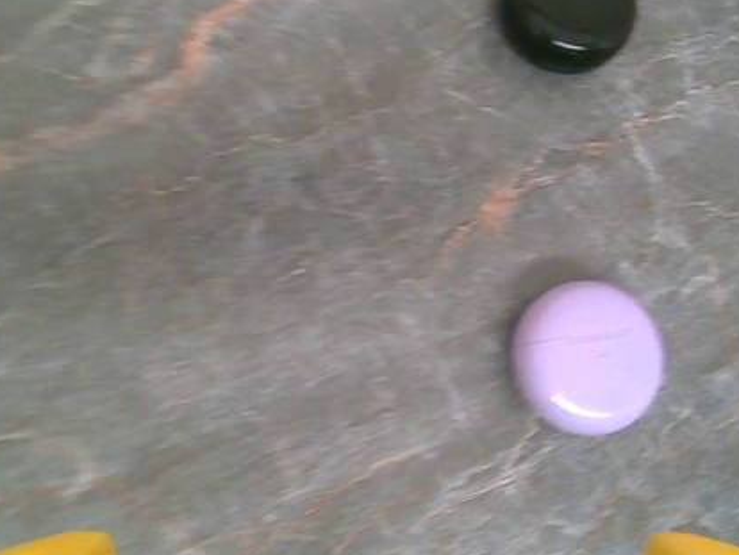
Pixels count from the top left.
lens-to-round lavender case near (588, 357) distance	21.9 cm
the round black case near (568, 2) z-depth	24.3 cm
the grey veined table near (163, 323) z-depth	21.5 cm
